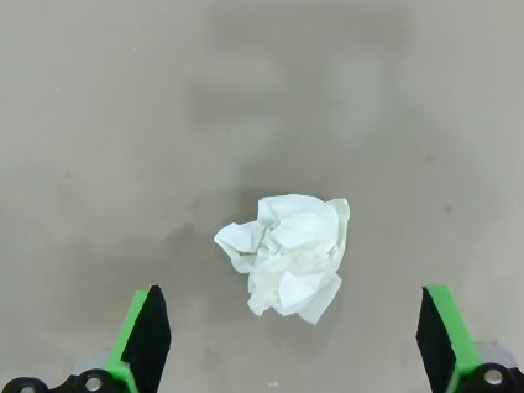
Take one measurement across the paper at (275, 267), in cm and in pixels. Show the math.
Actual size: about 4.0 cm
Edges: (271, 306), (285, 195)
Apparent size = sqrt((285 - 271)^2 + (306 - 195)^2) = 112 px
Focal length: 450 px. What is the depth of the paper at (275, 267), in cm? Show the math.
Distance = focal length * actual size / apparent size = 450 * 4.0 / 112 = 16.1 cm
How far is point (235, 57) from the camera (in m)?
0.172
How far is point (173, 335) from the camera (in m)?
0.194
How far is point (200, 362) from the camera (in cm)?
19.7
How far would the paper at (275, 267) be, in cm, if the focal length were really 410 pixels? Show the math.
Distance = focal length * actual size / apparent size = 410 * 4.0 / 112 = 14.6 cm
